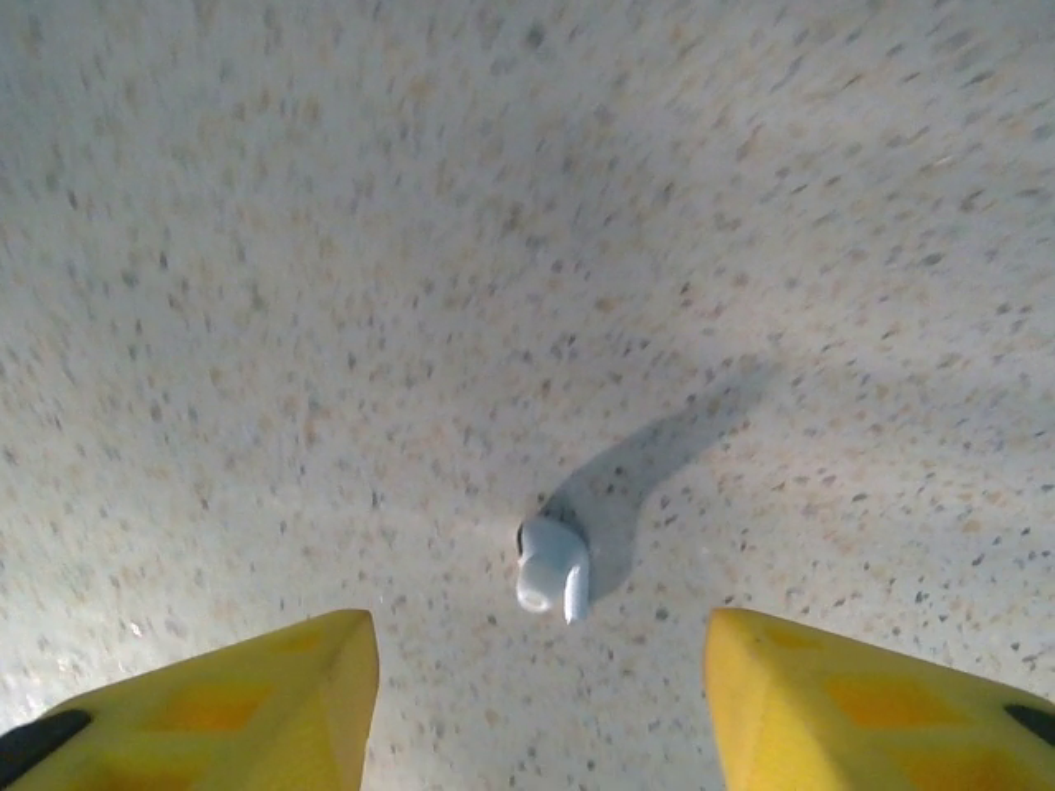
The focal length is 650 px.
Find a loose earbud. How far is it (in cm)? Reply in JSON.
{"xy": [553, 571], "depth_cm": 15.3}
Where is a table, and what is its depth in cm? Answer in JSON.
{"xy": [248, 248], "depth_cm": 15.1}
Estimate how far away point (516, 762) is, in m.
0.194
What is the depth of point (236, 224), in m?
0.150
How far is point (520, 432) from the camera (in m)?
0.161
